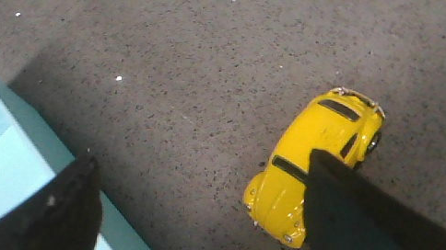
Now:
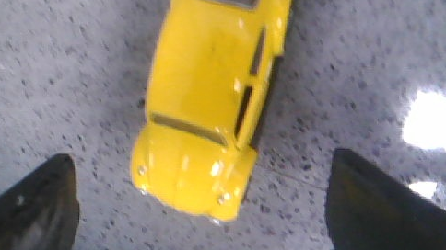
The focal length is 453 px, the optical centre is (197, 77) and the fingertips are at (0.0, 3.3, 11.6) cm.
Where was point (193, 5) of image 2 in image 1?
[320, 108]
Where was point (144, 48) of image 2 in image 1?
[276, 133]
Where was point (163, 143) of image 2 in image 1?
[274, 178]
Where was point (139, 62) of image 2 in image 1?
[270, 140]
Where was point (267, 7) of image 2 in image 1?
[362, 125]
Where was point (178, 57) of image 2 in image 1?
[302, 130]
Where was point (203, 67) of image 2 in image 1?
[315, 138]
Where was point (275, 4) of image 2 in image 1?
[367, 126]
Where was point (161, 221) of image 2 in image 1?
[247, 240]
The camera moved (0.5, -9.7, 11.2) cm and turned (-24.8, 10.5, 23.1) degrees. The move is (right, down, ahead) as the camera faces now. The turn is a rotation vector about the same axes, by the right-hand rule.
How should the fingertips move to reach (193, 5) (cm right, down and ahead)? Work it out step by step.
Match in image 1: (320, 108)
Lens distortion: small
With the camera's turn undone = (320, 108) rotated by (24.8, -10.5, -23.1) degrees = (203, -127)
Shift in y = -127 - 5 = -132 px
Pixels from centre = -127 - 77 = -204 px
Depth = (focal length · move down - pixels from centre · move ahead) / shift = (453 · (-9.7) - (-204) · 11.2) / (-132) = (-4394.1 - (-2284.8)) / (-132) = -2109.3 / (-132) = 16.0 cm
Right of the camera = (x - centre x) · depth / focal length = (193 - 197) · 16.0 / 453 = -0.1 cm
Down from the camera = (y - centre y) · depth / focal length = (5 - 77) · 16.0 / 453 = -2.5 cm
From the fingertips = (right, down, depth) - fingertips = (-0.1, -2.5, 16.0) - (0.0, 3.3, 11.6) = (-0.1, -5.8, 4.4) cm
Between the fingers? no
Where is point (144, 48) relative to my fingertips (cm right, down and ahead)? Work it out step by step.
Match in image 1: (276, 133)
Lens distortion: small
With the camera's turn undone = (276, 133) rotated by (24.8, -10.5, -23.1) degrees = (170, -83)
Shift in y = -83 - 48 = -131 px
Pixels from centre = -83 - 77 = -160 px
Depth = (focal length · move down - pixels from centre · move ahead) / shift = (453 · (-9.7) - (-160) · 11.2) / (-131) = (-4394.1 - (-1792)) / (-131) = -2602.1 / (-131) = 19.9 cm
Right of the camera = (x - centre x) · depth / focal length = (144 - 197) · 19.9 / 453 = -2.3 cm
Down from the camera = (y - centre y) · depth / focal length = (48 - 77) · 19.9 / 453 = -1.3 cm
From the fingertips = (right, down, depth) - fingertips = (-2.3, -1.3, 19.9) - (0.0, 3.3, 11.6) = (-2.3, -4.6, 8.3) cm
Between the fingers? no
